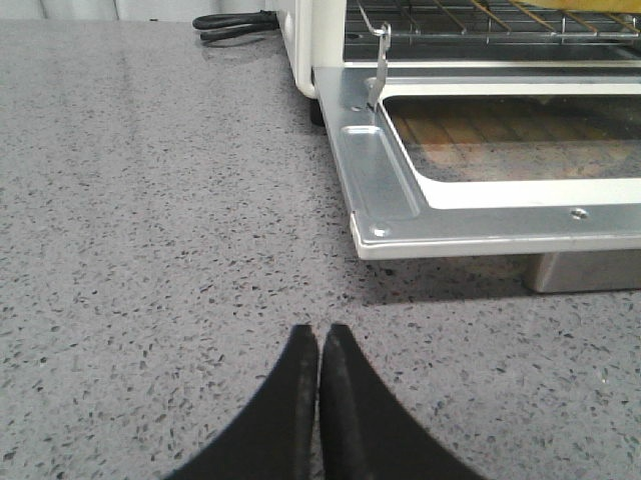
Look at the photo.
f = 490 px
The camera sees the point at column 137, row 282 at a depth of 7.9 inches.
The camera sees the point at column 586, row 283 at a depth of 7.5 inches.
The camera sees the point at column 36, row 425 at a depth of 5.9 inches.
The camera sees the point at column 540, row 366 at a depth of 6.6 inches.
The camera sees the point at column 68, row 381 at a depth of 6.3 inches.
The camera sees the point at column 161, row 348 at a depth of 6.8 inches.
